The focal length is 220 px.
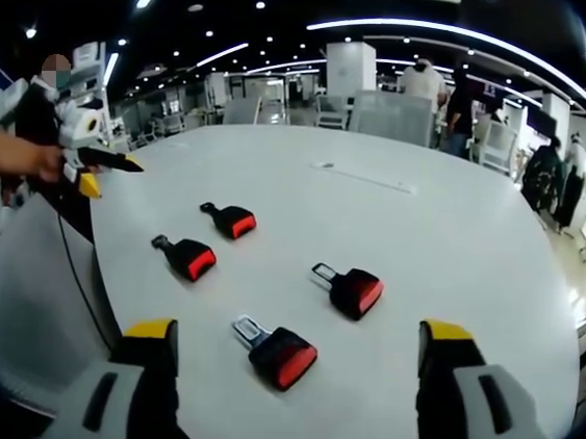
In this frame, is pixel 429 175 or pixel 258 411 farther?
pixel 429 175

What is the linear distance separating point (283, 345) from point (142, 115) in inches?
277.52

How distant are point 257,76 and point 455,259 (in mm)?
7049

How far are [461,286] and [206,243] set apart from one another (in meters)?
0.398

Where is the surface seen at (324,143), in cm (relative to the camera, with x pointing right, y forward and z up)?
(13.0, 86.4, 31.6)

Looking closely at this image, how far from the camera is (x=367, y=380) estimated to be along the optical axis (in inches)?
6.11

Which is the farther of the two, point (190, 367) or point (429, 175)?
point (429, 175)

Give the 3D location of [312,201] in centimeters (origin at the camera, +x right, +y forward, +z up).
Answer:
(4.0, 44.4, 3.7)

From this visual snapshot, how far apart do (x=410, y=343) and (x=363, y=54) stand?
5074 mm

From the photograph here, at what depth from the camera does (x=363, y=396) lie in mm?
141

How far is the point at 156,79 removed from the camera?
454.9 centimetres

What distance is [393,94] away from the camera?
921mm

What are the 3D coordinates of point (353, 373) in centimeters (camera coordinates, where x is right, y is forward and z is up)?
(5.8, 16.3, -14.4)

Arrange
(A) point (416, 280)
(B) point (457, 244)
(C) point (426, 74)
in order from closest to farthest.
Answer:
(A) point (416, 280) → (B) point (457, 244) → (C) point (426, 74)

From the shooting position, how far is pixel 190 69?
16.533ft

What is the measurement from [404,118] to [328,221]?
89.8 centimetres

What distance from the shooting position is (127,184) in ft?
2.063

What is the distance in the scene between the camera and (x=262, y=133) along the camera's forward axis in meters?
1.104

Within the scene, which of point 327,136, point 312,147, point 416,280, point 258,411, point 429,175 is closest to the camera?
point 258,411

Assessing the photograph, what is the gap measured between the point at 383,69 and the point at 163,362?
24.063ft

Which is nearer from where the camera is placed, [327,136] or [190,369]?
[190,369]

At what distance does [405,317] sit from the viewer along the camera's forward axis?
0.210 metres

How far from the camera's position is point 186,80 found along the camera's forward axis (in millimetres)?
5184
